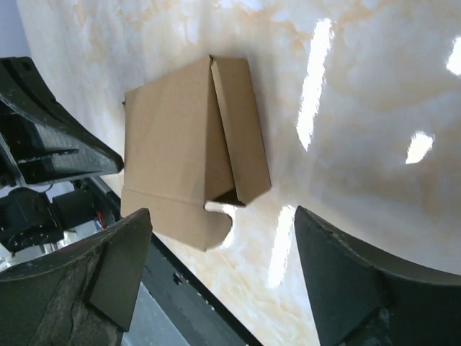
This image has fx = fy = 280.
Query: Is the plain brown cardboard box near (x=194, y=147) sitting left or right of the fingertips?
A: right B: left
Result: B
Query: Going 88 mm along the direction the fingers point: short of the plain brown cardboard box still?
A: No B: Yes
Result: A
